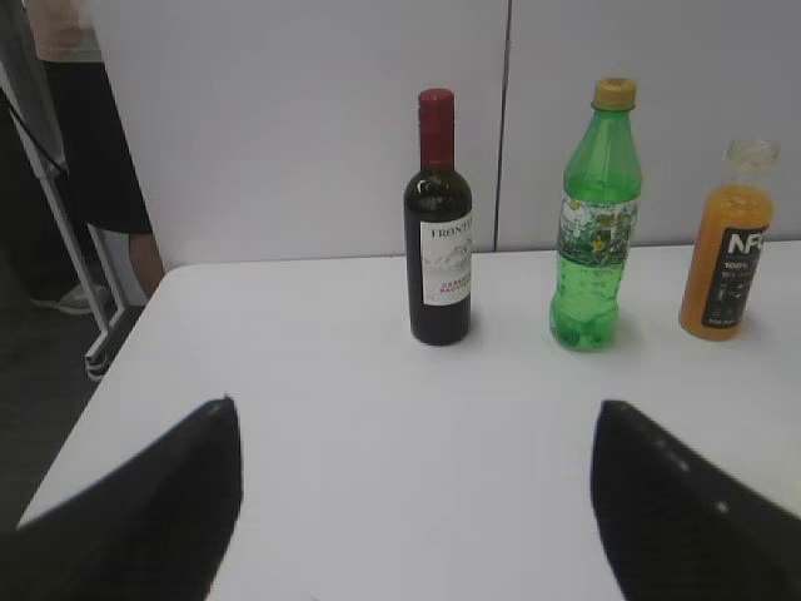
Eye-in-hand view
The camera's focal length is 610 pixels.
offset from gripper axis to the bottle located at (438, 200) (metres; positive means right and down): 0.023, 0.034
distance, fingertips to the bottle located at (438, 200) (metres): 0.370
